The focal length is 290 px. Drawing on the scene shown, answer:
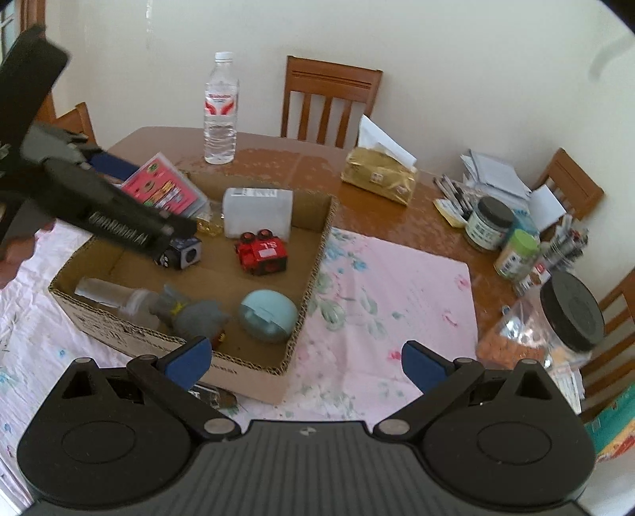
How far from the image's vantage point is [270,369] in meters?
0.200

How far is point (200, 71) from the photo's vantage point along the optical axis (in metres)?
1.080

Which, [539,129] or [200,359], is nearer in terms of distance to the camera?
[200,359]

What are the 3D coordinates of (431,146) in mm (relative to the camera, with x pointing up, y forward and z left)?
(567, 1165, -561)

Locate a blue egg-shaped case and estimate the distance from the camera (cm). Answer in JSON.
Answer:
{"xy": [268, 316], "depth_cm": 27.3}

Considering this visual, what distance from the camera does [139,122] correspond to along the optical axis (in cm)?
130.3

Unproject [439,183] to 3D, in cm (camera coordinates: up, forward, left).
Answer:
(19.5, 58.6, -29.0)

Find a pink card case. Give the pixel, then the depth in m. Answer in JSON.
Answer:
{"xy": [165, 191], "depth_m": 0.214}

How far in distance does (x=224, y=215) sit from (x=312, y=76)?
0.974m

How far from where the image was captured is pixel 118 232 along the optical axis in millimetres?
123

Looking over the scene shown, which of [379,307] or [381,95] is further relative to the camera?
[381,95]

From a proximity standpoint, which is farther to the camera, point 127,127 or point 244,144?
point 127,127

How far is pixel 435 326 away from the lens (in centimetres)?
33.4

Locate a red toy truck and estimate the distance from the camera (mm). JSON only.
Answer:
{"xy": [262, 252], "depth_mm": 324}

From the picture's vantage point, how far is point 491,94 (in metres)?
0.911

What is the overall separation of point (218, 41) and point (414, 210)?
117.3 centimetres

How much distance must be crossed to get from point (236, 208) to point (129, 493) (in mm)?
332

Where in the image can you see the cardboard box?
[306, 274]

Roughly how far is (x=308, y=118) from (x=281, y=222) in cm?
98.6

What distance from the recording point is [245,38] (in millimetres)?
949

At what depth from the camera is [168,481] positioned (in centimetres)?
3.7
